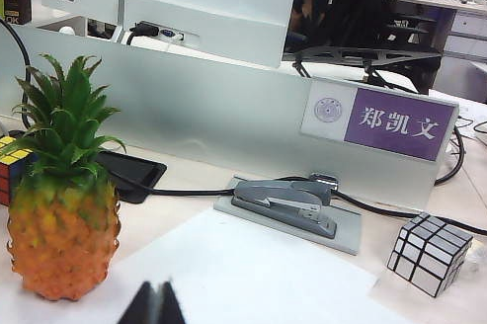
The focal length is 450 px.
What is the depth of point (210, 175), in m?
0.665
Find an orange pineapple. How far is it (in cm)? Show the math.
Pixel: (63, 225)
Opposite edges: (62, 68), (62, 297)
Apparent size = 297 - 68 = 229 px
Actual size: about 20.6 cm
Depth = focal length * actual size / apparent size = 450 * 20.6 / 229 = 40.5 cm
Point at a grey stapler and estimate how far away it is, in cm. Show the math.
Pixel: (293, 202)
Opposite edges: (281, 221), (295, 180)
Apparent size = sqrt((295 - 281)^2 + (221 - 180)^2) = 43 px
Actual size: about 5.4 cm
Depth = focal length * actual size / apparent size = 450 * 5.4 / 43 = 56.5 cm
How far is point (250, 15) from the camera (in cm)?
73.2
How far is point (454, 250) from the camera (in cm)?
46.7
